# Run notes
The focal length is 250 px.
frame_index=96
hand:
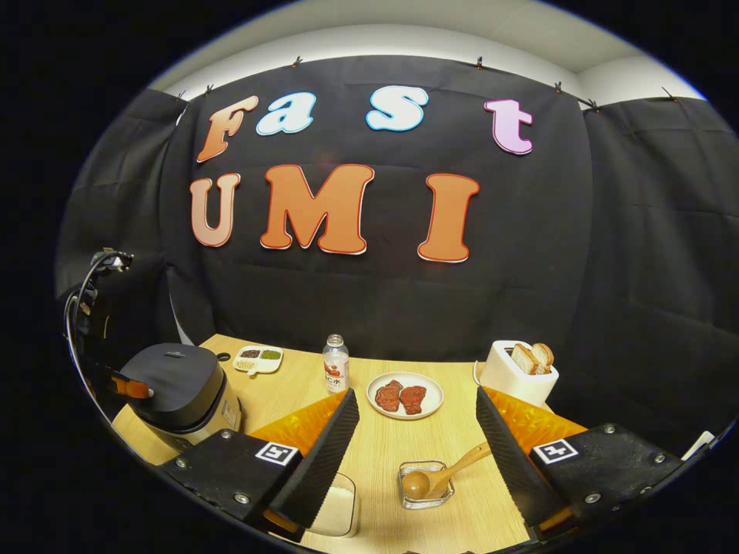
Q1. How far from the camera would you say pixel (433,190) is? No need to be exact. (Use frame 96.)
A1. approx. 646 millimeters

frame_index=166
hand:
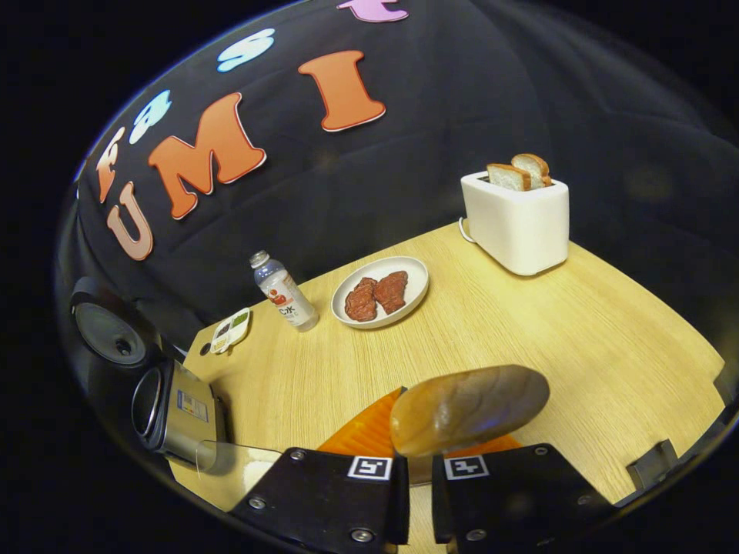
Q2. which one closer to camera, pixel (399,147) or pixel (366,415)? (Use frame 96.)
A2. pixel (366,415)

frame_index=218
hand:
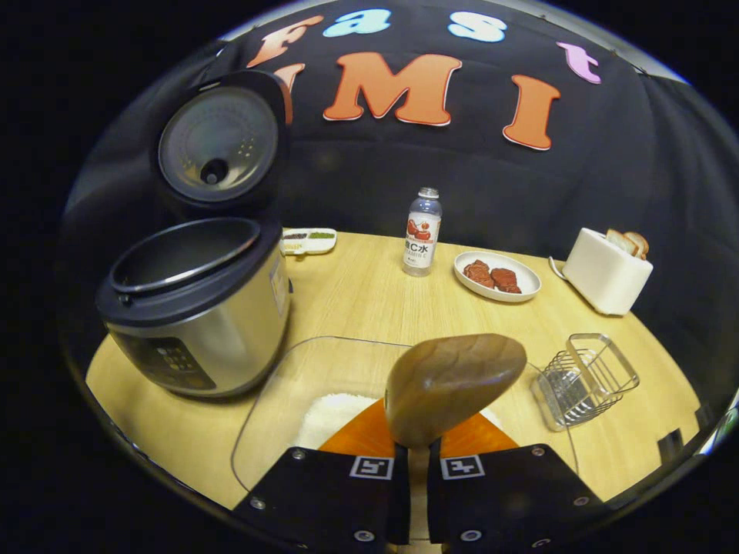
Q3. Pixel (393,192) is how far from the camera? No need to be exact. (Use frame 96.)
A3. approx. 661 millimeters

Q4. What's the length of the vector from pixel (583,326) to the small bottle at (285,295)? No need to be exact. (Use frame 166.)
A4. approx. 460 millimeters

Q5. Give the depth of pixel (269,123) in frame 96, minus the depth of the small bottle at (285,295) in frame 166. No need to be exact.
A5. 231 millimeters

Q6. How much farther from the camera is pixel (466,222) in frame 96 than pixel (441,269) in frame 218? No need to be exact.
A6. 150 millimeters

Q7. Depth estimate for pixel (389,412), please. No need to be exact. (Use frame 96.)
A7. approx. 462 millimeters

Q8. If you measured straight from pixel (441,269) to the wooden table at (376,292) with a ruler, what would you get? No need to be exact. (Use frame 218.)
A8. approx. 171 millimeters

